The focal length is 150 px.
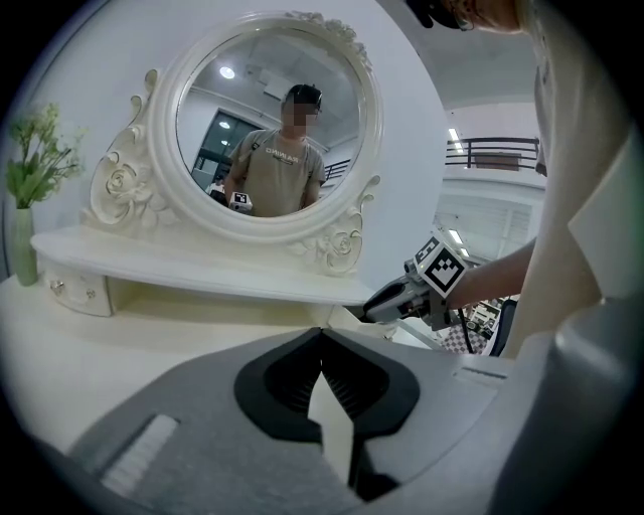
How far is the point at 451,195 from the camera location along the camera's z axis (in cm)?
218.3

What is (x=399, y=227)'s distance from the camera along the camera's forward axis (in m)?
0.57

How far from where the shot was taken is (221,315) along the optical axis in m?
0.24

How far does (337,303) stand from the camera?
288 millimetres

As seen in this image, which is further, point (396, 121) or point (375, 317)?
point (396, 121)

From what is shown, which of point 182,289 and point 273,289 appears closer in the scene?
point 182,289

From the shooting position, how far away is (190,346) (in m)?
0.15

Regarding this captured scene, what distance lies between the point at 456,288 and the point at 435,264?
6.1 cm

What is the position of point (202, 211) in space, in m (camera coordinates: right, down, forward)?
(-0.207, -0.075, 0.225)

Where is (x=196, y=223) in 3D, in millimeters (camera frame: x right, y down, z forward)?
(-222, -54, 228)

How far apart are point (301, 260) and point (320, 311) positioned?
0.13m

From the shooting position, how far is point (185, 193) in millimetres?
201

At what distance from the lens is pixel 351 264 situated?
1.512ft

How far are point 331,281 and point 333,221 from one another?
6.17 inches

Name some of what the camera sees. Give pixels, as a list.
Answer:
- mirror (267, 121)

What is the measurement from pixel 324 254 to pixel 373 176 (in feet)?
0.88

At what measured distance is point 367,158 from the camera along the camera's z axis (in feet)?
1.23
